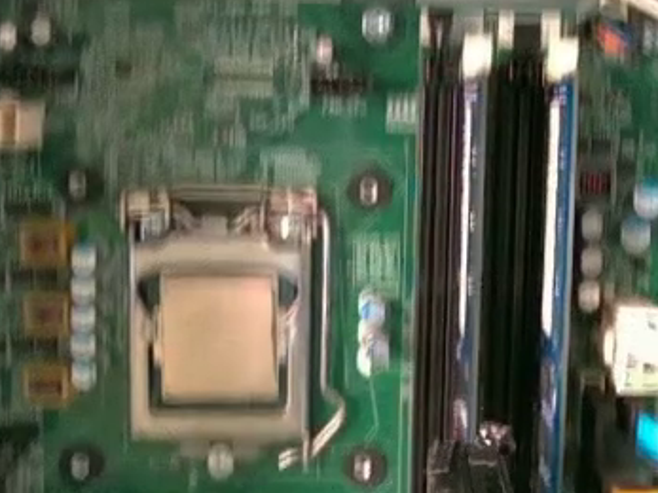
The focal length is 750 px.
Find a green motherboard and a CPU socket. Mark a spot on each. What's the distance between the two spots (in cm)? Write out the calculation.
Green motherboard: pixel (116, 228), depth ≈ 19.5 cm
CPU socket: pixel (222, 253), depth ≈ 19.4 cm
Offset in the image plane ≈ 2.9 cm
Depth offset = 19.5 - 19.4 = 0.1 cm
Straight-line distance = √(offset in the image plane² + depth offset²) = √(2.9² + 0.1²) = 2.9 cm
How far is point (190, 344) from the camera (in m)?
0.19
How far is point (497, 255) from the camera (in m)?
0.20
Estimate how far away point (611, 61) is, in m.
0.20
